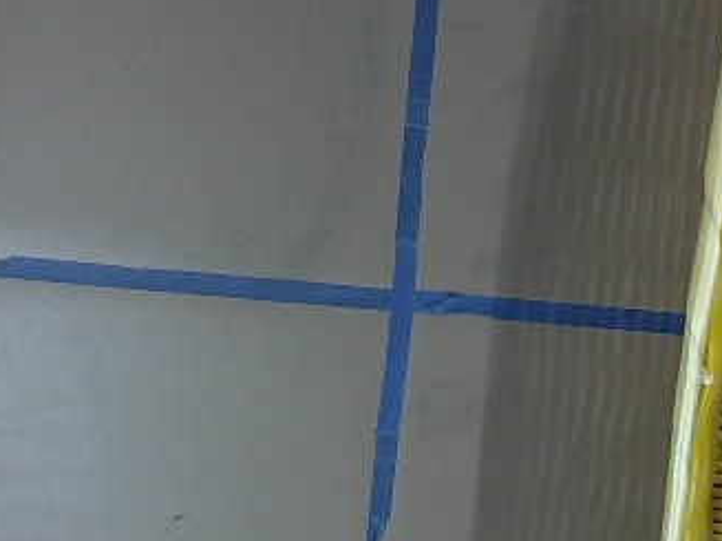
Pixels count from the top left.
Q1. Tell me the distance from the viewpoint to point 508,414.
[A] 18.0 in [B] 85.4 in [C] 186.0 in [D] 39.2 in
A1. [A] 18.0 in

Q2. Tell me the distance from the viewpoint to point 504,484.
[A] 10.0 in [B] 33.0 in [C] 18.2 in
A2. [C] 18.2 in

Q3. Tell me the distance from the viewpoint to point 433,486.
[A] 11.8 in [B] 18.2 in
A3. [B] 18.2 in

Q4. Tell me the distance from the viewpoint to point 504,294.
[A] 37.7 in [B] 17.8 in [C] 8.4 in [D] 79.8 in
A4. [B] 17.8 in

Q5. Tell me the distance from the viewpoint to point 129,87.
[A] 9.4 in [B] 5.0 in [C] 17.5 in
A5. [C] 17.5 in

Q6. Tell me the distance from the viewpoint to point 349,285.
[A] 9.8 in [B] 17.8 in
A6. [B] 17.8 in

